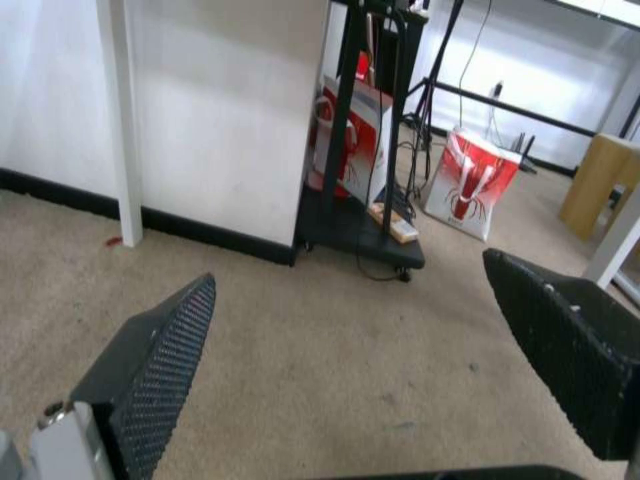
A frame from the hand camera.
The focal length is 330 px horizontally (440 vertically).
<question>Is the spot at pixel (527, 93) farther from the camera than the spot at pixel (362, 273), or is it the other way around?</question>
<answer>spot at pixel (527, 93)</answer>
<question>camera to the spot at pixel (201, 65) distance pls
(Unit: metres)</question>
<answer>0.759</answer>
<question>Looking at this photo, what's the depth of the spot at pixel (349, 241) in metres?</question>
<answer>0.988</answer>
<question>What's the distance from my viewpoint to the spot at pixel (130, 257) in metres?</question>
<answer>0.830</answer>
